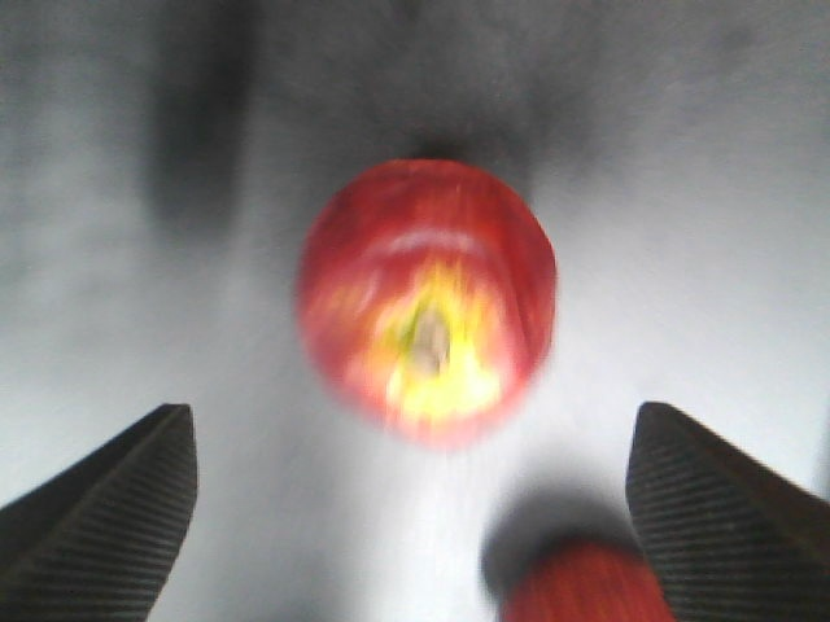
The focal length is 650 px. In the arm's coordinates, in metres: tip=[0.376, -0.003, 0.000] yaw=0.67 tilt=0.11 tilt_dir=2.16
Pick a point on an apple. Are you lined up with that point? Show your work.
Apple: at (428, 277)
Going straight down, the gripper lands at: (409, 402)
Gap right in the picture ~ 0.004 m
Gap up in the picture ~ 0.028 m
Picture right, in the arm's axes = (cos(yaw), sin(yaw)) = (cos(0.67), sin(0.67)) = (0.784, 0.621)
Picture up, in the arm's axes = (-sin(yaw), cos(yaw)) = (-0.621, 0.784)
Move = gap right * picture right + gap up * picture up = 0.004 * (0.784, 0.621) + 0.028 * (-0.621, 0.784) = (-0.014, 0.024) m
New position = tip + move = (0.376, -0.003) + (-0.014, 0.024) = (0.362, 0.021) m
Distance to move = sqrt((-0.014)**2 + 0.024**2) = 0.028 m
Lined up (within 0.02 m)? 0.028 >= 0.02, so no
